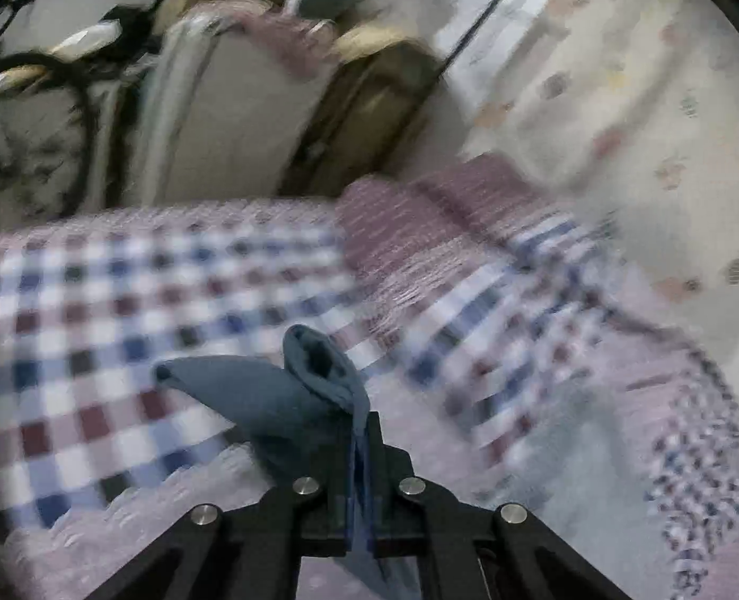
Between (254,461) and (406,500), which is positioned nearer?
(406,500)

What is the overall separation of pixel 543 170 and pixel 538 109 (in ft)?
0.695

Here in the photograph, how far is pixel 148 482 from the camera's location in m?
0.135

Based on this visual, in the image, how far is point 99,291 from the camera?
196mm

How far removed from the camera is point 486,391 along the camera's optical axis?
0.311m

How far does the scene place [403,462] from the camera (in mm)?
81

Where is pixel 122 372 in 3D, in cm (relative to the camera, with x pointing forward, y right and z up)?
(17.1, -16.7, -4.5)

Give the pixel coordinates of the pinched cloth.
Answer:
[254, 393]

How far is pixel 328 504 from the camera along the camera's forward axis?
0.066 meters

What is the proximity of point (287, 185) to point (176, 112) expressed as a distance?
0.427 meters

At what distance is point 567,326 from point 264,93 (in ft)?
2.597

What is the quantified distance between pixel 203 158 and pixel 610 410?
3.035 feet

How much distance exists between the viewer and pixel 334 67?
69.7 centimetres

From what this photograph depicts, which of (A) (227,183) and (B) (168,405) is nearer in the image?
(B) (168,405)

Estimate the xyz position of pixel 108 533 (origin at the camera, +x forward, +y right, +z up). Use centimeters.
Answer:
(9.7, -14.0, -12.0)

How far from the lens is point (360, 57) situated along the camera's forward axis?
2.396ft

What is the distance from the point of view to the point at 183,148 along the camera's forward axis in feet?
2.007
